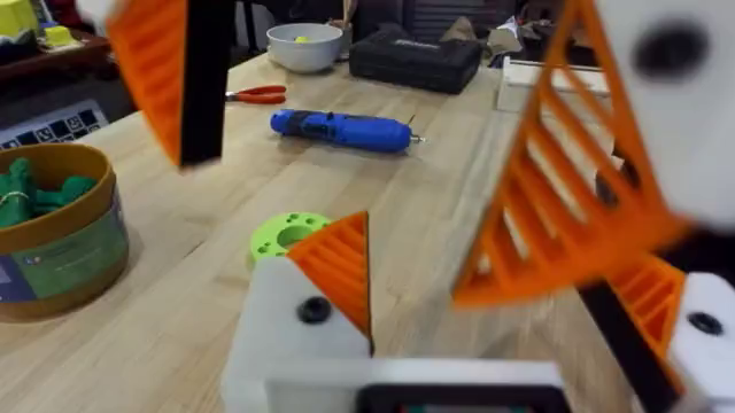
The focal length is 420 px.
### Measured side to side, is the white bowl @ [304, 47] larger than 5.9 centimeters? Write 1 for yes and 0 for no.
1

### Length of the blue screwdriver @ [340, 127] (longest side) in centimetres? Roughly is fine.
21

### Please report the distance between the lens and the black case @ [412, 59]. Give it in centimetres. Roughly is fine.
77

